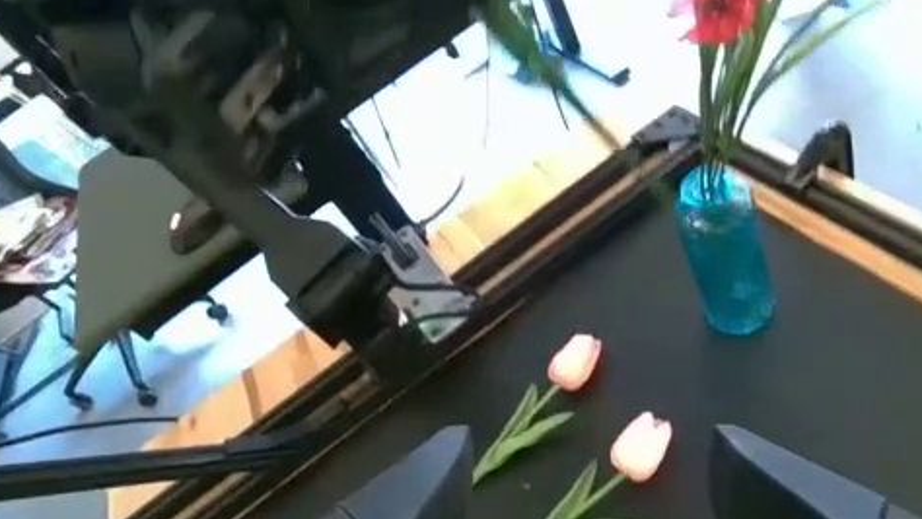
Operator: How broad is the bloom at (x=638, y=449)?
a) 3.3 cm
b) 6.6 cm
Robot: a)
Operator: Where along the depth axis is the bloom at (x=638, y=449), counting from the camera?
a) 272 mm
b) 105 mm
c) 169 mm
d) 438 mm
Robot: d)
